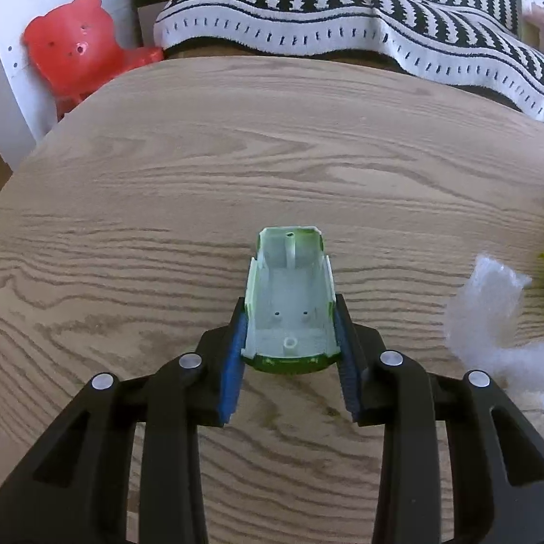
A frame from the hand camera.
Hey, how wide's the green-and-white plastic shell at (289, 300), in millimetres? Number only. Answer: 37
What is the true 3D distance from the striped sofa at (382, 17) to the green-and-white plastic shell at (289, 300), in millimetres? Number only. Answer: 785
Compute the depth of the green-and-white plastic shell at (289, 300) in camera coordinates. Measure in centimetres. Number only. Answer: 11.9
